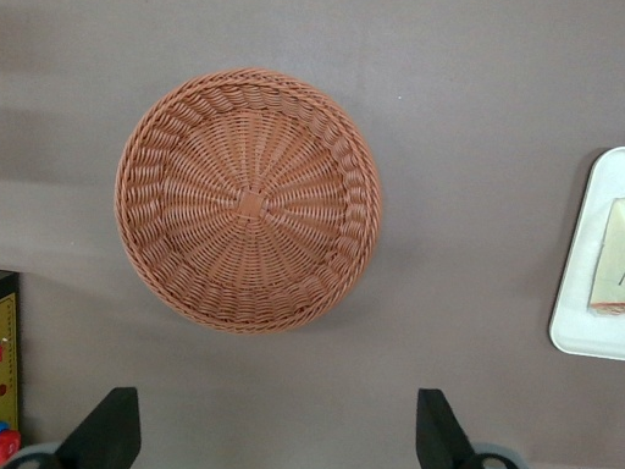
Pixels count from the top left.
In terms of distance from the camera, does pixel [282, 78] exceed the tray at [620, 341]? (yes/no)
No
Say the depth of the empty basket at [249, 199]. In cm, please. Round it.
56cm
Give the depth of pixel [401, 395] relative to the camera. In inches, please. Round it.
24in
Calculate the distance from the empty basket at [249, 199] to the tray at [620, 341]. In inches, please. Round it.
20in
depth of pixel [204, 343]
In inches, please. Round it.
24in
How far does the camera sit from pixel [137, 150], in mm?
513mm
